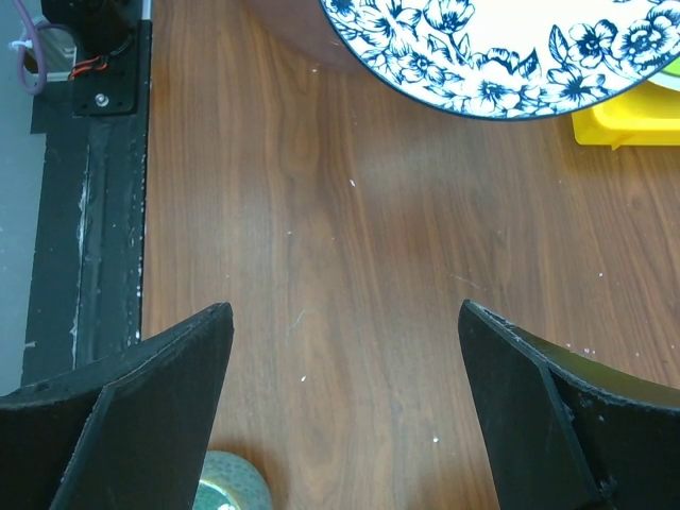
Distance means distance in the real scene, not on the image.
### Judging from the image, how far is the spot at pixel <454, 187> from the spot at pixel <253, 128>?
approx. 23.6 centimetres

### what depth is the spot at pixel <267, 17> at
approx. 51.1 centimetres

### How far into the scene is the spot at pixel <454, 187>, counting from the camera?
approx. 46.1 centimetres

### I need to know if the spot at pixel <438, 202> is closer than 20 centimetres to the camera. (Y/N)
N

### does the spot at pixel <253, 128> sit further than 40 centimetres away from the lens
(Y/N)
Y

### distance camera the spot at pixel <153, 40>
approx. 50.3 centimetres

### From this vantage point, how far off is the spot at pixel <339, 158>?
approx. 46.8 centimetres

### i need the depth for the spot at pixel <347, 188>
approx. 45.9 centimetres

